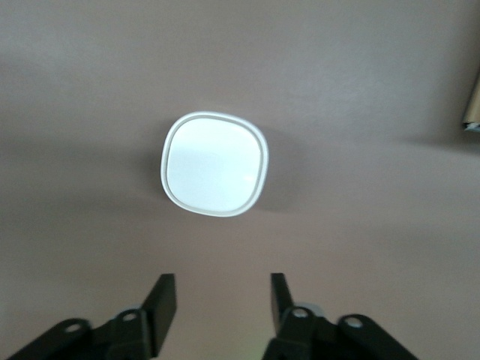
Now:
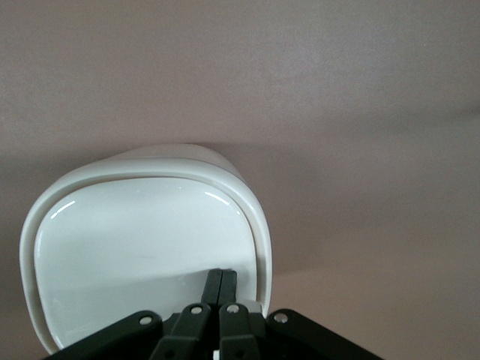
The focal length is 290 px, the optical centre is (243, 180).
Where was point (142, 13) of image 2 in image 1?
[229, 45]
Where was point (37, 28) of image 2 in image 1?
[175, 42]
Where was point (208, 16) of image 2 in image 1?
[262, 53]
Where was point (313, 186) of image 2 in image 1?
[299, 161]
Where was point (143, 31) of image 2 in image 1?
[227, 54]
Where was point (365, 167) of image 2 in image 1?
[333, 157]
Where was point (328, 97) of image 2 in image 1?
[319, 111]
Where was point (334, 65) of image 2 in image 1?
[325, 94]
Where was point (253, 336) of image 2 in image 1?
on the gripper
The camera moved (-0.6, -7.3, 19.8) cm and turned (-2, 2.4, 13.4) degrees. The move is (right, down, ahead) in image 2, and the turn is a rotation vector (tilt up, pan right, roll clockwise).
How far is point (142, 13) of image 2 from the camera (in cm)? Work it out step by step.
Same point in image 1: (229, 45)
Lens distortion: small
With the camera's turn undone = (229, 45) rotated by (2, -2.4, -13.4) degrees = (184, 40)
Disparity in x = 184 - 142 = 42 px
Pixels from centre = 184 - 243 = -59 px
Depth = (focal length * move right - pixels from centre * move ahead) / disparity = (290 * (-0.6) - (-59) * 19.8) / 42 = (-174 - (-1168.2)) / 42 = 994.2 / 42 = 23.7 cm
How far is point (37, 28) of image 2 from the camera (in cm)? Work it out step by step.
Same point in image 1: (175, 42)
Lens distortion: small
With the camera's turn undone = (175, 42) rotated by (2, -2.4, -13.4) degrees = (129, 49)
Disparity in x = 129 - 37 = 92 px
Pixels from centre = 129 - 243 = -114 px
Depth = (focal length * move right - pixels from centre * move ahead) / disparity = (290 * (-0.6) - (-114) * 19.8) / 92 = (-174 - (-2257.2)) / 92 = 2083.2 / 92 = 22.6 cm
